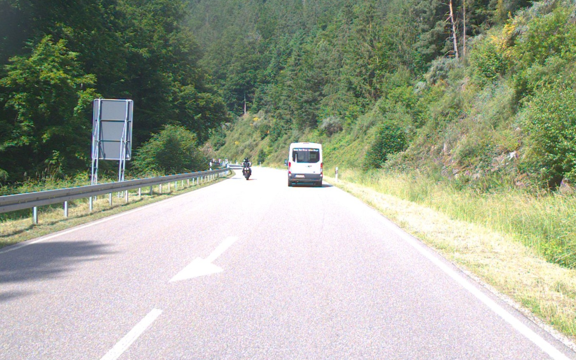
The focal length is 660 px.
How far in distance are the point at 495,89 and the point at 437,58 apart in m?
36.9

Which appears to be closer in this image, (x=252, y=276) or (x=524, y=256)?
(x=252, y=276)

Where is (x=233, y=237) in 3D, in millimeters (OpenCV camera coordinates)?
(-1064, 1081, 13231)

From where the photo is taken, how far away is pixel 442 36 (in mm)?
78456

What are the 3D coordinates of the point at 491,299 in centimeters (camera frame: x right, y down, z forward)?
(230, 129, 744)

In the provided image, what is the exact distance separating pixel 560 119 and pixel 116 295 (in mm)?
13207

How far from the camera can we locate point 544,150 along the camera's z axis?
1743 centimetres

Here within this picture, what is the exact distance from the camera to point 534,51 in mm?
28716

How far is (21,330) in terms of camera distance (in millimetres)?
6253

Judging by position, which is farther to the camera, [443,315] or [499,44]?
[499,44]

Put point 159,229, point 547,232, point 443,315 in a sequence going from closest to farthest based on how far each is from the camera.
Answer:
1. point 443,315
2. point 547,232
3. point 159,229

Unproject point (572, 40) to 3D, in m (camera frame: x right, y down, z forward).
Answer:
(12.25, -5.73, 27.87)

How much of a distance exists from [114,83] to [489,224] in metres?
68.4

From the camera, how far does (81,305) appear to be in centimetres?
716

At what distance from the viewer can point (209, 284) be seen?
8.36 metres

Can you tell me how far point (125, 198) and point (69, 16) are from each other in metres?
23.2

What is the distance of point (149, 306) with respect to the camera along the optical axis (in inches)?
281

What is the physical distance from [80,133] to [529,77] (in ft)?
87.3

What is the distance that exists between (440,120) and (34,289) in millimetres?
40734

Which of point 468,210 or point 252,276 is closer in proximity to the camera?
point 252,276

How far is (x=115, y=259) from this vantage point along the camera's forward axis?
10481 millimetres

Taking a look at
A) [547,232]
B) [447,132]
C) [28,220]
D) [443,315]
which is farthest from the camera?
[447,132]

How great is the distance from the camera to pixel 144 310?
692cm
